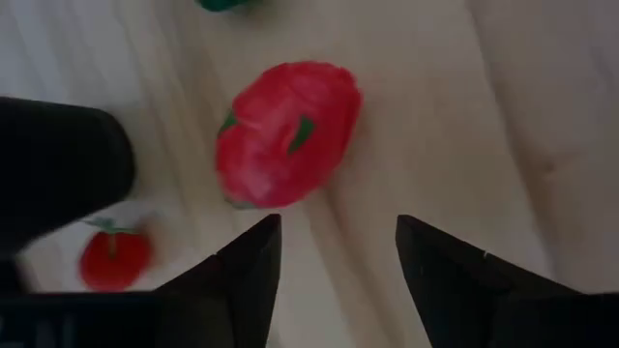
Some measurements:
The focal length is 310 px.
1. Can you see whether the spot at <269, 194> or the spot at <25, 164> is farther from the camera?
the spot at <25, 164>
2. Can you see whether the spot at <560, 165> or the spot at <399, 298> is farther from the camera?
the spot at <399, 298>
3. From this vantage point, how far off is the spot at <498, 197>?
12.4 cm
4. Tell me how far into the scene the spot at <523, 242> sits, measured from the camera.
12.3 cm
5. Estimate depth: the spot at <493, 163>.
12.2 cm
